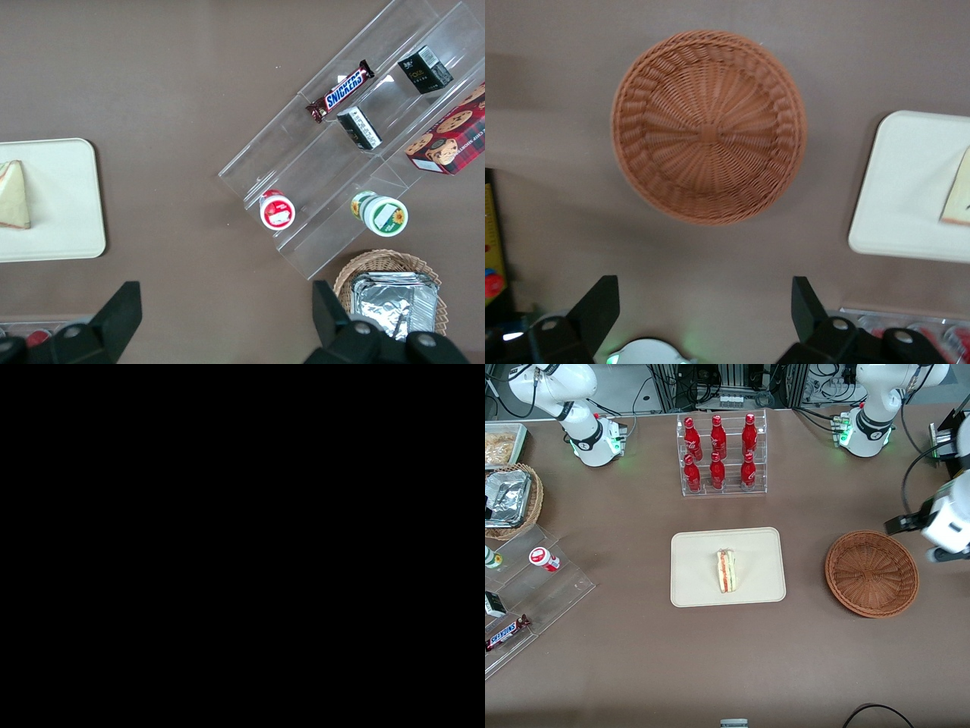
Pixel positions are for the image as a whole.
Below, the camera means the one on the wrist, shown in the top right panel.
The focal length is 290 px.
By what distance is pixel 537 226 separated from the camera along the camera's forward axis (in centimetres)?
56.2

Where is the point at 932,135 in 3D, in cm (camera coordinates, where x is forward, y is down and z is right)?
(48.6, -8.4, 33.7)

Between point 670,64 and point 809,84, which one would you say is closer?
point 670,64

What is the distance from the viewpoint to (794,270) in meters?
0.589

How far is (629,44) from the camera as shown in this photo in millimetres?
446

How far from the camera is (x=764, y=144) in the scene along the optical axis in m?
0.484

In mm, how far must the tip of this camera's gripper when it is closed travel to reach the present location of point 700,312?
520

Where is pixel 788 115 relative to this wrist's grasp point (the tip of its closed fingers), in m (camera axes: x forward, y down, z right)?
(0.275, -0.157, 0.100)

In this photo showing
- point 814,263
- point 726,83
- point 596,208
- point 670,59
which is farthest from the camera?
point 814,263

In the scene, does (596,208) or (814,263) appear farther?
(814,263)

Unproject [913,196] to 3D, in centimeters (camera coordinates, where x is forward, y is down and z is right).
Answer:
(52.5, 1.8, 32.9)

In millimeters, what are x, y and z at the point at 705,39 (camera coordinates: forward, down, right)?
(390, -196, -32)

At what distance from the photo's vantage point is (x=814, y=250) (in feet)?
1.874

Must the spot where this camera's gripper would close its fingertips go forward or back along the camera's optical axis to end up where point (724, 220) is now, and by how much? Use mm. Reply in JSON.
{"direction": "forward", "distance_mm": 327}

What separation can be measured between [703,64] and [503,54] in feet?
1.016

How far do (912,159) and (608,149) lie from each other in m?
0.521

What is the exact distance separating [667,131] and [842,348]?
0.436 m

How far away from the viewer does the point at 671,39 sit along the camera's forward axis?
1.286 ft

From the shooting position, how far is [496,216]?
54.4 centimetres

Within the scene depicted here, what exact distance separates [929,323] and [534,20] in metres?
0.924

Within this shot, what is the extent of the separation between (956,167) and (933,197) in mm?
62

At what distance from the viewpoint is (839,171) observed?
1.684 ft

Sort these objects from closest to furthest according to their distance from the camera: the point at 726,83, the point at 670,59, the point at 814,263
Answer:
the point at 670,59 < the point at 726,83 < the point at 814,263

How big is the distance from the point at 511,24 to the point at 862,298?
788mm

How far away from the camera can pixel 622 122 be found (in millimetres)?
442

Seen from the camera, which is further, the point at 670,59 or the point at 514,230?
the point at 514,230

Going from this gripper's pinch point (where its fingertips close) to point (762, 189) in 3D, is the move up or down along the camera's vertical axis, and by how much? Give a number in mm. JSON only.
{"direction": "up", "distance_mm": 46}
